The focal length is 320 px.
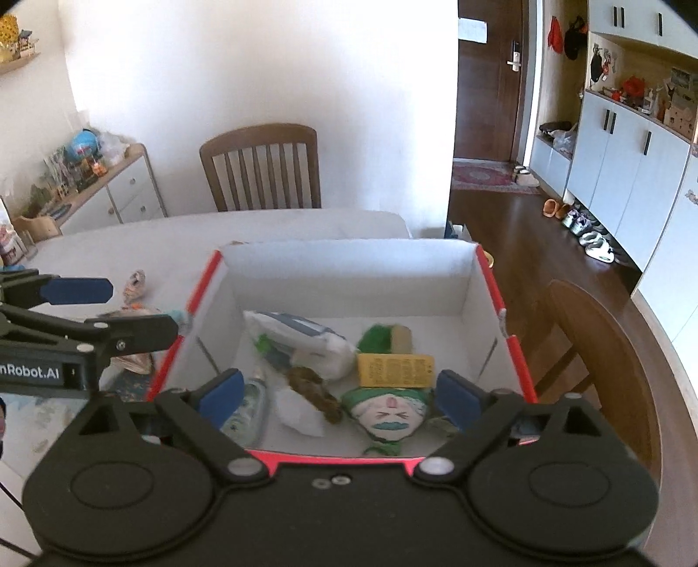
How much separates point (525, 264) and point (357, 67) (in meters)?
1.314

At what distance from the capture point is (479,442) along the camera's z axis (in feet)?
0.204

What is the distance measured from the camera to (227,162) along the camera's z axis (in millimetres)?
1097

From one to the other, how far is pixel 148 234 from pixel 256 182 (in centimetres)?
67.4

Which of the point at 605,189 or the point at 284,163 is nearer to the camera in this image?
the point at 284,163

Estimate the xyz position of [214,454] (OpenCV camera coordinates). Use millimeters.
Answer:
(-26, 32, 57)

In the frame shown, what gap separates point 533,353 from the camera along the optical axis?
0.459m

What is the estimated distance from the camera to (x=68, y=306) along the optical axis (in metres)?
0.443

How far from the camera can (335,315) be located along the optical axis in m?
0.384

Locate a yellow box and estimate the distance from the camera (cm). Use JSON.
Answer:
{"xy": [395, 371], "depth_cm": 28.3}

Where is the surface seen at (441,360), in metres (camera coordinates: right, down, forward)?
(0.106, 0.067, 0.332)

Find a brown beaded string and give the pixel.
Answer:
(314, 388)

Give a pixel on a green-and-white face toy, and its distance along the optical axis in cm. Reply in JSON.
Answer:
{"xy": [391, 412], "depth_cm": 24.9}

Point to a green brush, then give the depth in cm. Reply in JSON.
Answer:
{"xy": [382, 338], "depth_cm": 35.4}

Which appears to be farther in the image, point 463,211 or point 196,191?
point 463,211

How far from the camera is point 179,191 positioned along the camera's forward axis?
1.254m

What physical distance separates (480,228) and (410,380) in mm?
1824

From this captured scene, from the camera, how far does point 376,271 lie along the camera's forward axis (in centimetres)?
33.9

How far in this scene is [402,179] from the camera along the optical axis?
122.0cm

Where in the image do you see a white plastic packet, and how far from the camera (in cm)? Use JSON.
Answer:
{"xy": [301, 334], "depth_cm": 29.2}

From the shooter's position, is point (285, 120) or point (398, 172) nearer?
point (285, 120)

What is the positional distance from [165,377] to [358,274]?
214mm

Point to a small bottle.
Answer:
[247,410]
